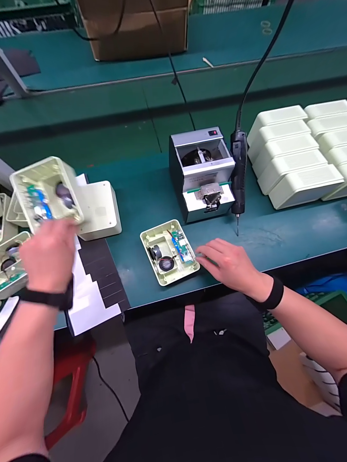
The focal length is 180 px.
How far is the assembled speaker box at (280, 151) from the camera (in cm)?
52.2
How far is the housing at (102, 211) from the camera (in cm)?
48.5
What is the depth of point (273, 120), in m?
0.525
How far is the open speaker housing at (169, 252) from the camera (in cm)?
46.3
